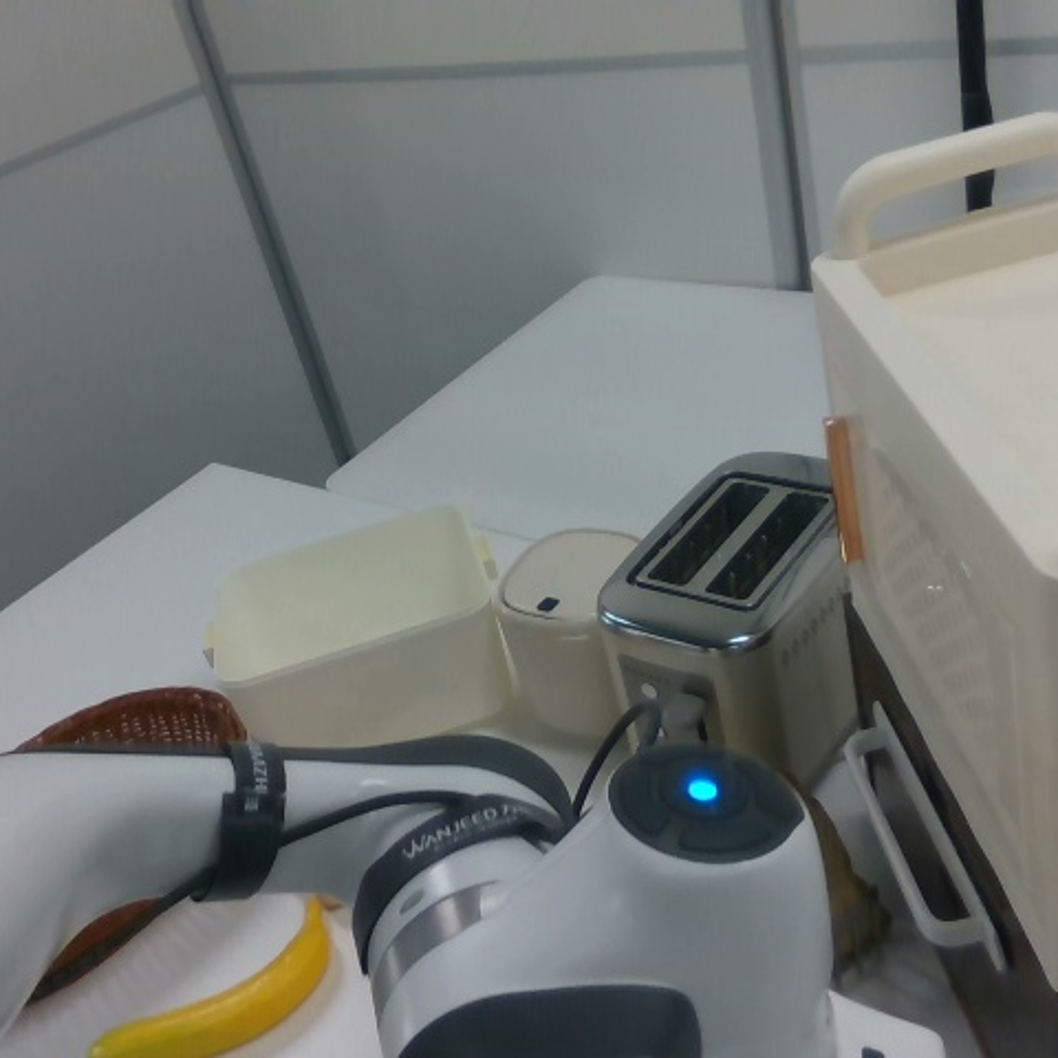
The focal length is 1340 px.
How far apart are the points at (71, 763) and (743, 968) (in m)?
0.255
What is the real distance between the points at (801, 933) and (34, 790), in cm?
27.4
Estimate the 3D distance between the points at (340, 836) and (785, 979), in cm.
18.8
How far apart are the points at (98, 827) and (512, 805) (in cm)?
16.2
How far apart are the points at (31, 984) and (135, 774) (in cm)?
8.5
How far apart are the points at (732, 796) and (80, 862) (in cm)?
23.1
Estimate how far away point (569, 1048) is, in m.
0.459
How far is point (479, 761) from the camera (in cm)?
56.7
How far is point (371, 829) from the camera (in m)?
0.550
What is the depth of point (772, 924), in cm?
47.0
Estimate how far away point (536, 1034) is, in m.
0.458
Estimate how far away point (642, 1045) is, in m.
0.464
